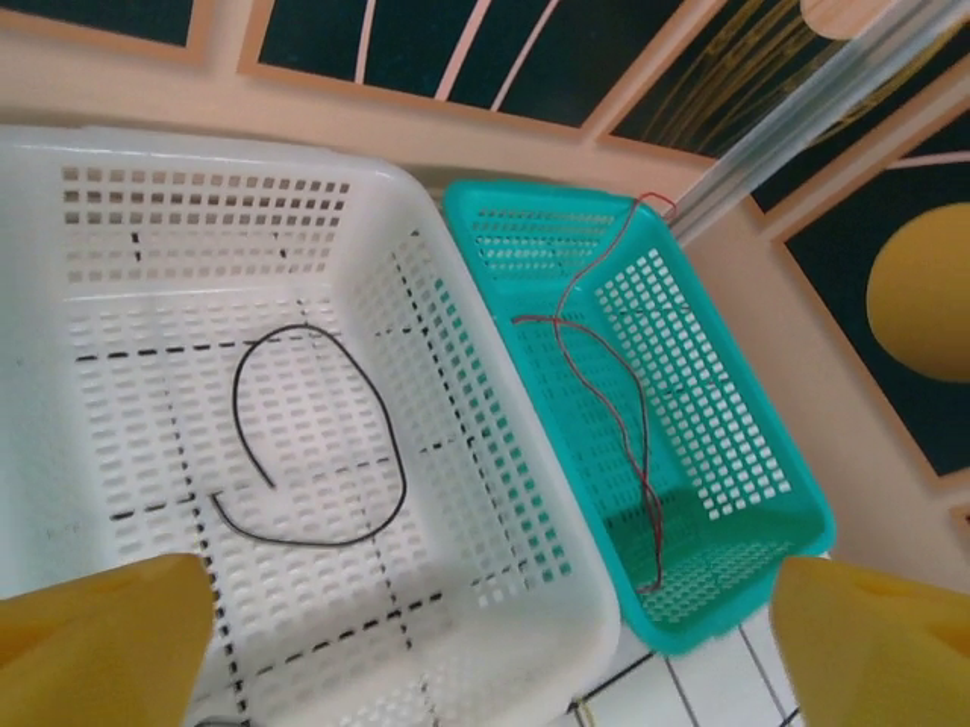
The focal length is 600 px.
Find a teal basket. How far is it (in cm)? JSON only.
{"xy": [743, 500], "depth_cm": 52.9}
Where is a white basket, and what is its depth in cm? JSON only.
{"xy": [159, 249], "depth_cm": 37.0}
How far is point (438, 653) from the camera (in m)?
0.373
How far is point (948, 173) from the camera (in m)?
0.591
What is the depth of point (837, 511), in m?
0.699
